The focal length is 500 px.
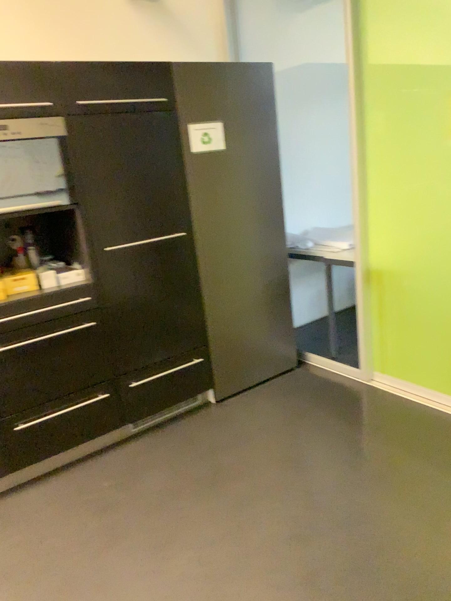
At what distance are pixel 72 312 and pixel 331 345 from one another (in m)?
2.00

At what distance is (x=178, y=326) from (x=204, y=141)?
3.33ft

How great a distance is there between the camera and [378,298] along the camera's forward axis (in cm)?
288

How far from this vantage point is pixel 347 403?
280 cm

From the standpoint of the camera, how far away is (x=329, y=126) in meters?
4.08

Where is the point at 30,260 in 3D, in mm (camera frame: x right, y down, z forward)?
(-1016, -175, 2621)

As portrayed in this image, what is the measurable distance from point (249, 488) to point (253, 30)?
305cm

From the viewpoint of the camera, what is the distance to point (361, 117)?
2.61 meters

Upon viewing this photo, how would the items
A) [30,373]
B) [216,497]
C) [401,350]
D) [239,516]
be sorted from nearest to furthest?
1. [239,516]
2. [216,497]
3. [30,373]
4. [401,350]

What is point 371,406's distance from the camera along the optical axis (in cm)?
273

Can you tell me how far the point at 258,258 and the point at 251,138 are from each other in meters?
0.70

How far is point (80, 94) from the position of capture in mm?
2242

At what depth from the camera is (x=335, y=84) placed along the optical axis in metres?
3.91

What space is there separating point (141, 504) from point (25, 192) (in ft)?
4.72

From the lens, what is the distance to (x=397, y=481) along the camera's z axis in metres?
2.11

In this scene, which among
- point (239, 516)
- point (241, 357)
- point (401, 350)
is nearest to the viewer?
point (239, 516)

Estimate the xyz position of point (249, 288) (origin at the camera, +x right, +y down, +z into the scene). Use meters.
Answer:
(0.15, -0.03, 3.03)

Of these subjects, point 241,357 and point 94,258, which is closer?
point 94,258

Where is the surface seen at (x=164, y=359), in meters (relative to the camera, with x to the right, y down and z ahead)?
(-0.33, 0.36, 2.75)

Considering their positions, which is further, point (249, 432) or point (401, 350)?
point (401, 350)

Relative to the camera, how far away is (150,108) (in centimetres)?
246

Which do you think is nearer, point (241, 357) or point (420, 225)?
point (420, 225)

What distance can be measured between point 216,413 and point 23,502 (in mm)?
1086
